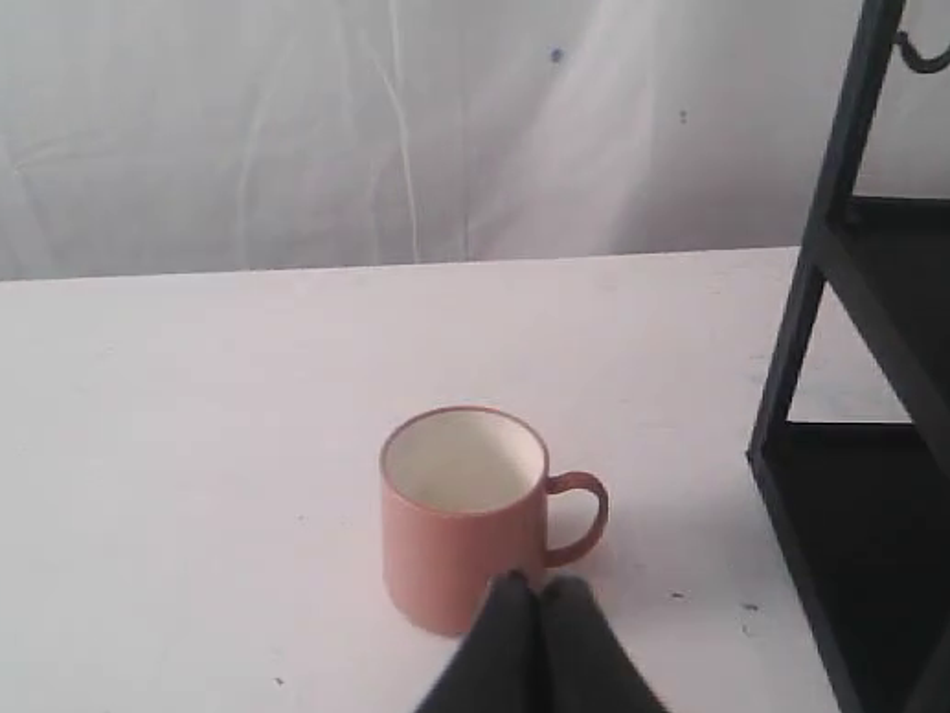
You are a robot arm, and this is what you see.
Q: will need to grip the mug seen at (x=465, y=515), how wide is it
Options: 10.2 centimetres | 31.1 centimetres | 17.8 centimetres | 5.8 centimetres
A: 10.2 centimetres
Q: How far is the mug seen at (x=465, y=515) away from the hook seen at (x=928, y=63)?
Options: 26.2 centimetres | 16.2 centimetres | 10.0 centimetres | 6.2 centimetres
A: 26.2 centimetres
